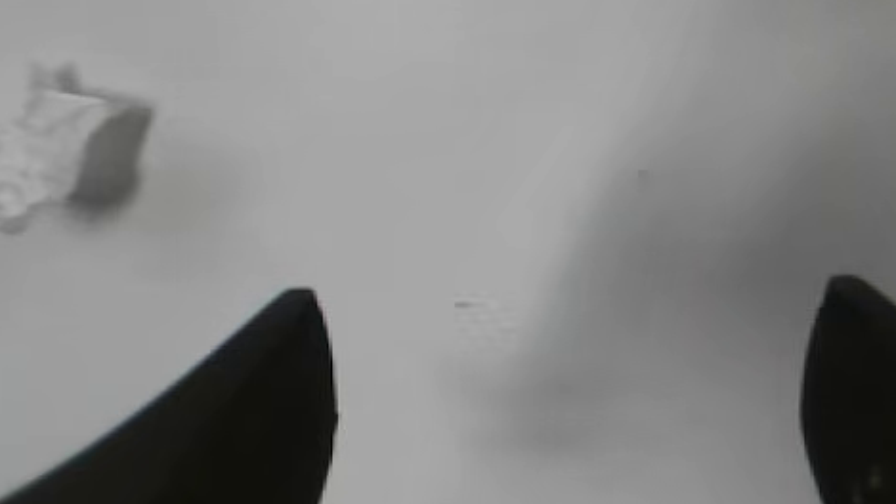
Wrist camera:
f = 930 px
Question: From the wrist camera view, is the crumpled wad at 52,147 on the gripper's left side? Return a boolean.
Answer: true

Question: Question for the scene: gripper goes 0.06 meters ahead in its facing direction — is the crumpled wad at 52,147 still beyond it? Return a boolean.
Answer: true

